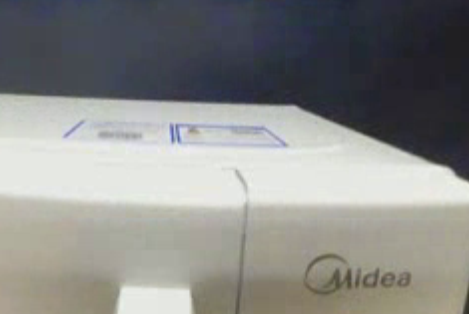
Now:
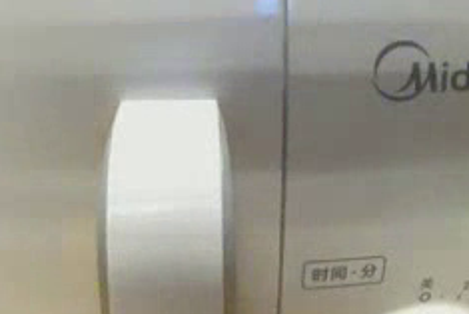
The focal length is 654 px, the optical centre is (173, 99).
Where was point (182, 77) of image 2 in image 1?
[163, 271]
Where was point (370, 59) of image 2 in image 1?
[303, 266]
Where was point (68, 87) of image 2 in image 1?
[83, 279]
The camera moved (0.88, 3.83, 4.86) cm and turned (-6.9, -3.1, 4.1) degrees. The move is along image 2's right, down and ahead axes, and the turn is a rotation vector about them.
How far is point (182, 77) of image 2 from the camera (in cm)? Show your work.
In image 1: (163, 271)
Lens distortion: too large to triangulate
Depth ≈ 12.3 cm
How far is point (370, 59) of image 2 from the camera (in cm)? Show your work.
In image 1: (303, 266)
Lens distortion: too large to triangulate
Depth ≈ 12.1 cm
